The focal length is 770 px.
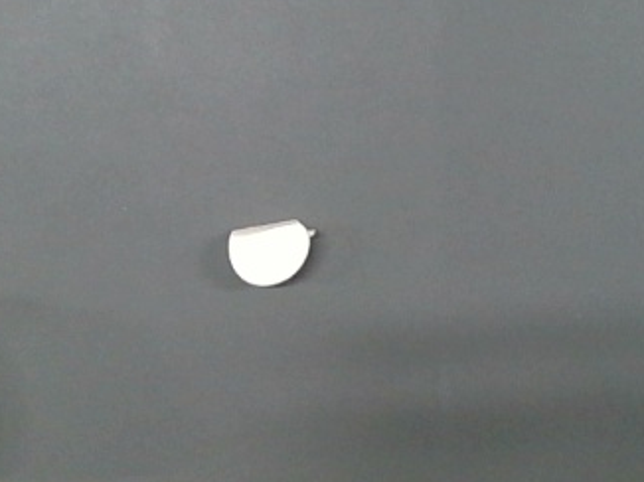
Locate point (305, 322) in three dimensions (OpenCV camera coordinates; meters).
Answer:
(-0.013, 0.066, 0.615)

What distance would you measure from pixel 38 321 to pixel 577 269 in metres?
0.43

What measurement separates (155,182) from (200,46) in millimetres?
110

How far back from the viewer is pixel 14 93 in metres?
0.58

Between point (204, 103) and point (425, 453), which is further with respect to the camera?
point (425, 453)

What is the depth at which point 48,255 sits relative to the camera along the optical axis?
60.1 cm

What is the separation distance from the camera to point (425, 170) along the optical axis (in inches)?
23.65

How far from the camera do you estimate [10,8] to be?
0.57m

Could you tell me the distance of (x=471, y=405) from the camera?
2.061 ft

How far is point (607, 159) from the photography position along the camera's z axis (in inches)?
23.75

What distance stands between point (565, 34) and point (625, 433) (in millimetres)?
330

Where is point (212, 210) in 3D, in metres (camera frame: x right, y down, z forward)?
(-0.085, -0.024, 0.600)

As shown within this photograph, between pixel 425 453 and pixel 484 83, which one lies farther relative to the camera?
pixel 425 453

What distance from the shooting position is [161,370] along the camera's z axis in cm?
61.7

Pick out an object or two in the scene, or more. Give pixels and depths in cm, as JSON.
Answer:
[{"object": "bun", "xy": [269, 253], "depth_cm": 58.9}]

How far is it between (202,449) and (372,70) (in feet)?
1.10

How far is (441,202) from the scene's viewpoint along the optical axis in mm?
604
